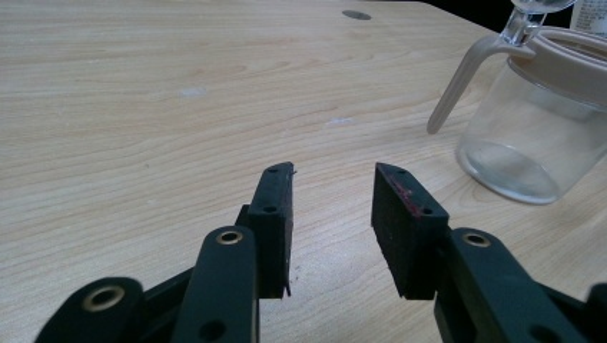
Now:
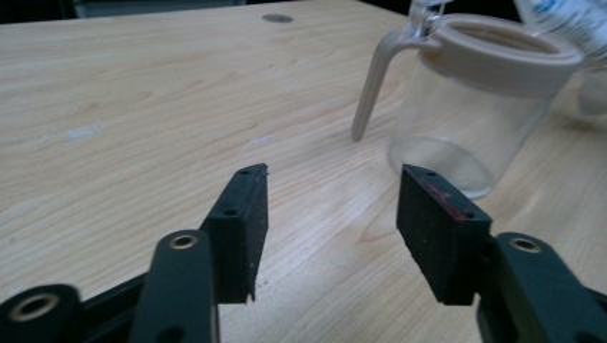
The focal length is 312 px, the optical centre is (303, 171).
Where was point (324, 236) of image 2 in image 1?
hidden
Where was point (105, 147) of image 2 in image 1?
[210, 107]
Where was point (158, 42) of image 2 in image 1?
[250, 24]
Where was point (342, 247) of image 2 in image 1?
hidden
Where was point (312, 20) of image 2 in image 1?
[390, 20]
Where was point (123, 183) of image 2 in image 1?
[226, 137]
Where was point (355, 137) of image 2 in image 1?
[431, 131]
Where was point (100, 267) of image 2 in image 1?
[211, 198]
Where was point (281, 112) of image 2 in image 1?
[358, 100]
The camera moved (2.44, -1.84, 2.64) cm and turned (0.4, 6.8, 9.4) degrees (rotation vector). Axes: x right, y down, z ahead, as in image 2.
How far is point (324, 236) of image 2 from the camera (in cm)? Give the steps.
Same point in image 1: hidden, so can't triangulate
Depth ≈ 17.0 cm
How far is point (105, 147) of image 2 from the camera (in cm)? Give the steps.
Same point in image 1: (210, 107)
Lens distortion: small
Corrected for the turn = (210, 107) rotated by (-0.4, -6.8, -9.4) degrees = (159, 126)
Disparity in x = 159 - 105 = 54 px
Pixels from centre = 159 - 303 = -144 px
Depth = (focal length * move right - pixels from centre * move ahead) / disparity = (312 * 2.44 - (-144) * 2.64) / 54 = (761.28 - (-380.16)) / 54 = 1141.44 / 54 = 21.1 cm
